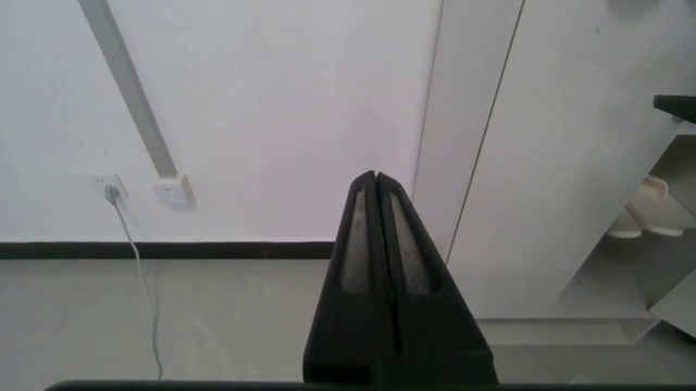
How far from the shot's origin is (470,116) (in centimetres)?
37.1

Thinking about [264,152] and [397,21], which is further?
[264,152]

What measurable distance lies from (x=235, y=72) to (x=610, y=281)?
2.505 feet

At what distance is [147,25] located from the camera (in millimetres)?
488

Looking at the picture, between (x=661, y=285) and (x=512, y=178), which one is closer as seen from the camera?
(x=512, y=178)

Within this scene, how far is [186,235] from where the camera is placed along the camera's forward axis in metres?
0.755

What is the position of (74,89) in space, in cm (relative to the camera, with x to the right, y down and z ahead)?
(-42.0, -17.4, 54.6)

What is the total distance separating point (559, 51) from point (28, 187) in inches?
34.51

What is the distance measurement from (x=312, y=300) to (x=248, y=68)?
46.6 cm

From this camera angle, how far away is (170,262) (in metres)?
0.797

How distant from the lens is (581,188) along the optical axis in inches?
15.79

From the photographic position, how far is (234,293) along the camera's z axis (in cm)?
75.1

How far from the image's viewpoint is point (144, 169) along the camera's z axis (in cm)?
64.5

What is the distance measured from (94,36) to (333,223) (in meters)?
0.495

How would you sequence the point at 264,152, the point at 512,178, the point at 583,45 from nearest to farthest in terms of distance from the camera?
the point at 583,45 → the point at 512,178 → the point at 264,152

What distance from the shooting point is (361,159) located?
63.6 cm

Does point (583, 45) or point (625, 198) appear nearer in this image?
point (583, 45)

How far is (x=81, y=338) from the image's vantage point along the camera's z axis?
2.272 feet

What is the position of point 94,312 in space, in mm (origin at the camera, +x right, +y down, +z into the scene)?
(-516, 231, 725)

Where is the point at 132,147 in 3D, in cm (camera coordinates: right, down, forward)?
(-36.9, -9.4, 61.2)

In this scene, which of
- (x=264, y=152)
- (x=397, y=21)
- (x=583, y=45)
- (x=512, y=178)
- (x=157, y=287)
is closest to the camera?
(x=583, y=45)

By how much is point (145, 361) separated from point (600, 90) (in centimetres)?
81.4

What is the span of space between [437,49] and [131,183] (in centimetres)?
58.9
